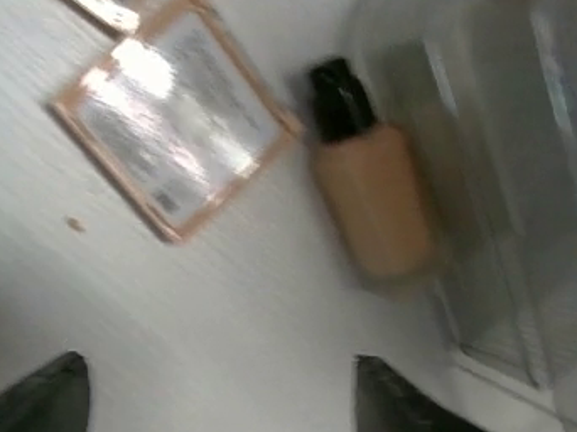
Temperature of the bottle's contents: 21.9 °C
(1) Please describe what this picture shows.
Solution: The picture shows a small tan bottle with a black cap, a shiny flat item with a copper-coloured border, and part of a clear container on a pale surface.
(2) Could you tell me how long the foundation bottle at (366, 188) is in the real world?
Solution: 9.3 cm
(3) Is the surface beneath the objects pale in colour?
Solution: Yes, it is pale.
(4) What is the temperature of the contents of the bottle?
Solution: 21.9 °C
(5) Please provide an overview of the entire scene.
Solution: A pale surface is seen from above, holding a shiny flat item with a copper-coloured edge and a tan bottle with a black cap. A transparent container stands on the right side. Two dark gripper tips are visible along the lower edge, and the image is somewhat blurred.
(6) How wide does the hand have to open to take the foundation bottle at (366, 188)?
Solution: 4.0 cm
